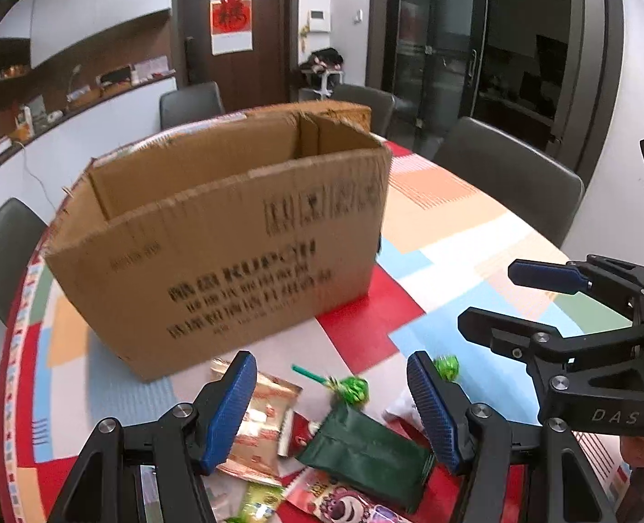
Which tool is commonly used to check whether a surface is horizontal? A spirit level.
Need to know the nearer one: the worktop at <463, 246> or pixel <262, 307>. Pixel <262, 307>
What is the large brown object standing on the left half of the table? It is an open cardboard box.
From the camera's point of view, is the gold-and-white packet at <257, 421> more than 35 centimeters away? No
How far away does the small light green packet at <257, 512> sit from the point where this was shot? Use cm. 12.1 centimeters
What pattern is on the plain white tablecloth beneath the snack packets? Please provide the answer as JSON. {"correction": "The tablecloth is not plain white", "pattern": "multicoloured patchwork of blocks"}
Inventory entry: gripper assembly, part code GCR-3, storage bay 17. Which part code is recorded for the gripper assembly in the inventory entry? The recorded part code is GCR-3.
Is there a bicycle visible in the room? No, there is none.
